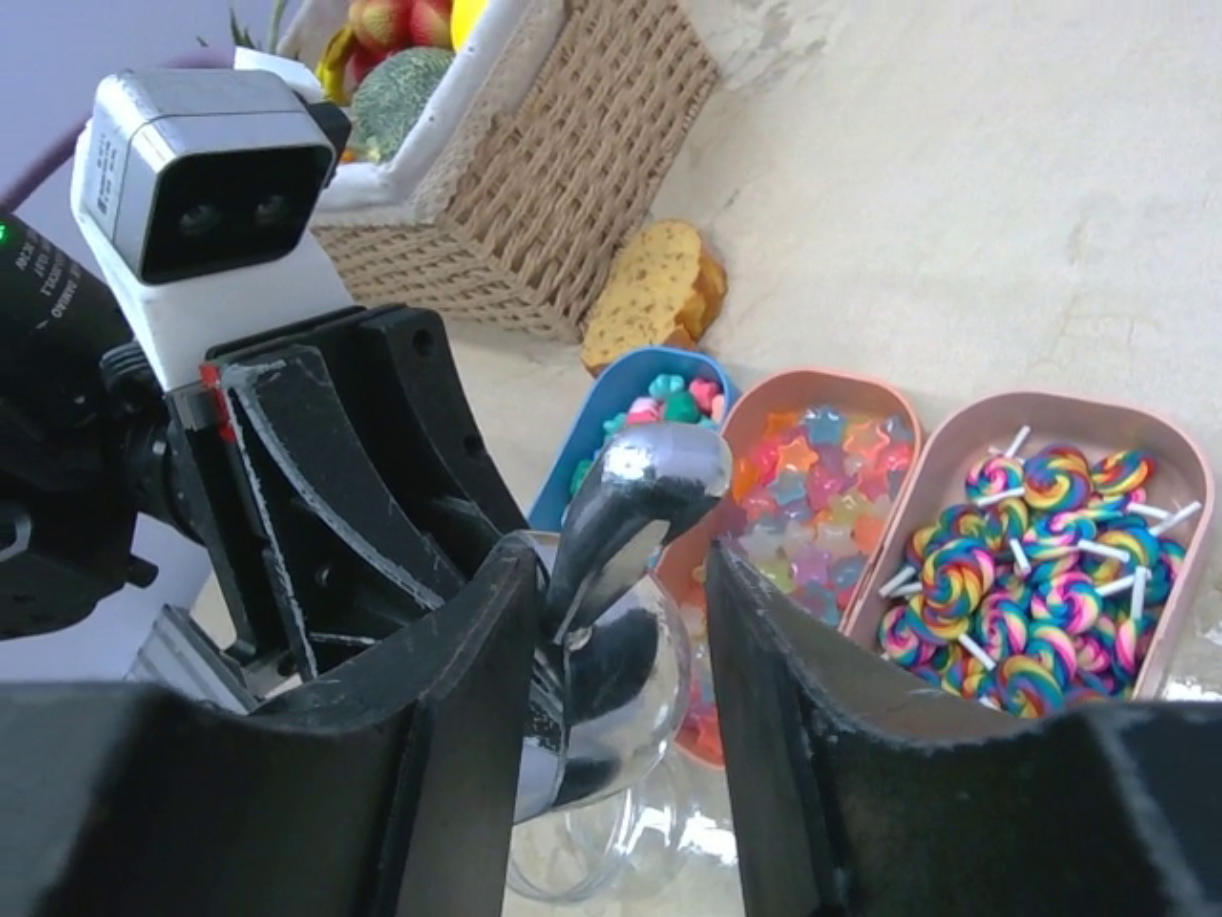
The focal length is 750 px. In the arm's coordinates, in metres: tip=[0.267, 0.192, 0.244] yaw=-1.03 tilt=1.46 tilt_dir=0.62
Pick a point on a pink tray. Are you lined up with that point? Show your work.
Pink tray: pixel (1100, 428)
Going straight down, the gripper lands at: (648, 578)
Gap right in the image ≈ 0.094 m
Gap up in the image ≈ 0.107 m
Image right, in the arm's axes = (cos(yaw), sin(yaw)) = (cos(-1.03), sin(-1.03)) = (0.515, -0.857)
Image up, in the arm's axes = (-sin(yaw), cos(yaw)) = (0.857, 0.515)
Move = gap right · image right + gap up · image up = 0.094 · (0.515, -0.857) + 0.107 · (0.857, 0.515) = (0.140, -0.025) m
Goal = tip + move = (0.267, 0.192) + (0.140, -0.025) = (0.407, 0.167) m
Length of the move = √(0.140² + (-0.025)²) = 0.142 m
Lined up (within 0.02 m)? 0.142 ≥ 0.02, so no
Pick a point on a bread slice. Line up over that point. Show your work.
Bread slice: pixel (663, 291)
Going straight down, the gripper lands at: (648, 578)
Gap right in the image ≈ -0.101 m
Gap up in the image ≈ 0.284 m
Image right, in the arm's axes = (cos(yaw), sin(yaw)) = (cos(-1.03), sin(-1.03)) = (0.515, -0.857)
Image up, in the arm's axes = (-sin(yaw), cos(yaw)) = (0.857, 0.515)
Move = gap right · image right + gap up · image up = -0.101 · (0.515, -0.857) + 0.284 · (0.857, 0.515) = (0.191, 0.233) m
Goal = tip + move = (0.267, 0.192) + (0.191, 0.233) = (0.458, 0.425) m
Length of the move = √(0.191² + 0.233²) = 0.301 m
Already lined up (within 0.02 m)? 0.301 ≥ 0.02, so no
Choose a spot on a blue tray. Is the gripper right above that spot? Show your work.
Blue tray: pixel (625, 381)
Going straight down, the gripper lands at: (648, 578)
Gap right in the image ≈ -0.129 m
Gap up in the image ≈ 0.222 m
Image right, in the arm's axes = (cos(yaw), sin(yaw)) = (cos(-1.03), sin(-1.03)) = (0.515, -0.857)
Image up, in the arm's axes = (-sin(yaw), cos(yaw)) = (0.857, 0.515)
Move = gap right · image right + gap up · image up = -0.129 · (0.515, -0.857) + 0.222 · (0.857, 0.515) = (0.124, 0.225) m
Goal = tip + move = (0.267, 0.192) + (0.124, 0.225) = (0.391, 0.417) m
Length of the move = √(0.124² + 0.225²) = 0.257 m
Lined up (within 0.02 m)? 0.257 ≥ 0.02, so no
